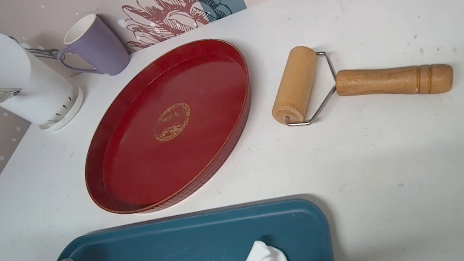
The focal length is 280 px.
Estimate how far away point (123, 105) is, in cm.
52.3
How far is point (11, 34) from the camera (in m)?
0.654
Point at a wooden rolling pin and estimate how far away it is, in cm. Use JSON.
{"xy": [427, 78], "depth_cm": 28.4}
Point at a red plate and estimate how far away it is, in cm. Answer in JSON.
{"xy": [169, 130], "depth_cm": 44.9}
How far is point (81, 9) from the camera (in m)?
0.599
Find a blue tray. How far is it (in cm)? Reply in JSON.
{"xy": [153, 258], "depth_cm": 33.3}
